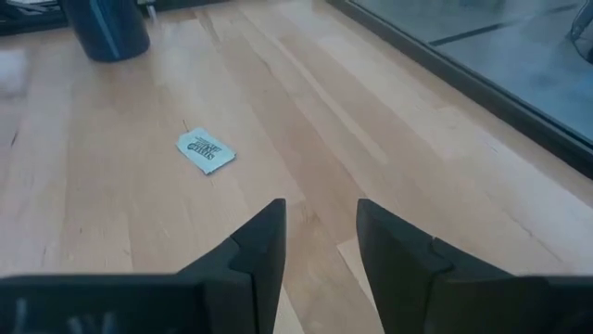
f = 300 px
Q: Where along the depth axis is pixel <350, 319>, counting from the camera? Report lengths in inches.
A: In this image, the depth of pixel <350, 319> is roughly 7.7 inches.
Q: Which is the closer of the two, pixel <377, 178> or pixel <285, 70>?
A: Of the two, pixel <377, 178> and pixel <285, 70>, the one nearest the camera is pixel <377, 178>.
Q: how far pixel <350, 319> from pixel <520, 304>
Report lengths in inches.
A: The distance of pixel <350, 319> from pixel <520, 304> is about 6.9 inches.
Q: Is pixel <520, 304> in front of pixel <290, 301>, as seen from the camera? Answer yes or no.
A: yes
Q: How far is pixel <33, 228> from me, looking through this camera? Report lengths in inches.
A: Pixel <33, 228> lies at roughly 9.4 inches from the camera.
Q: How far is pixel <349, 299> from me, looking through this camera? Report lengths in inches.
A: The camera is separated from pixel <349, 299> by 8.0 inches.
